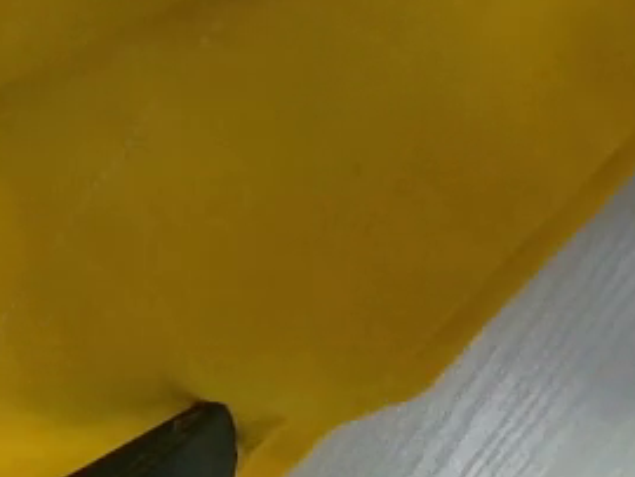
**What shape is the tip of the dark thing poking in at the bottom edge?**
It's a blunt, rounded tip on a tapered body.

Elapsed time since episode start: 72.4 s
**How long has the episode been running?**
72.4 s

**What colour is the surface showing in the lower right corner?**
It's a light grey with faint streaks.

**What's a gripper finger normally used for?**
Grasping and holding objects.

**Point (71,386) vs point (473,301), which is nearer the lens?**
Point (473,301).

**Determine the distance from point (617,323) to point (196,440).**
6.3 cm.

